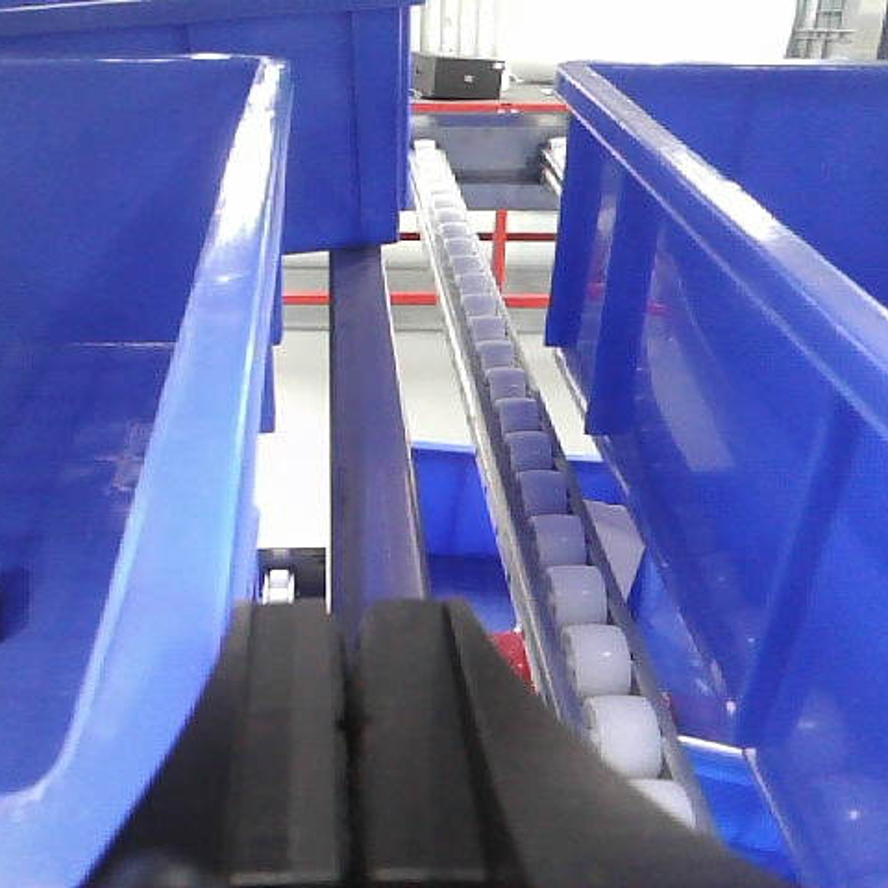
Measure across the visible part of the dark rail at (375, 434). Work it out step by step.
Physical size ≈ 3.8 cm
Endpoints: (330, 439), (405, 431)
Size in the image = √((405 − 330)² + (439 − 431)²) = 75 px
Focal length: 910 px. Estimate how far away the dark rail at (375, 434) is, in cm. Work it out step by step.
Depth = focal length × physical size ÷ size in the image = 910 × 3.8 ÷ 75 = 46.1 cm
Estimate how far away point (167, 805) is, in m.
0.075
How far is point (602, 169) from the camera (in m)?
0.475
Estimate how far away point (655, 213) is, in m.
0.398
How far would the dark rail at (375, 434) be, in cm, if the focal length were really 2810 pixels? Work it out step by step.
Depth = focal length × physical size ÷ size in the image = 2810 × 3.8 ÷ 75 = 142.4 cm
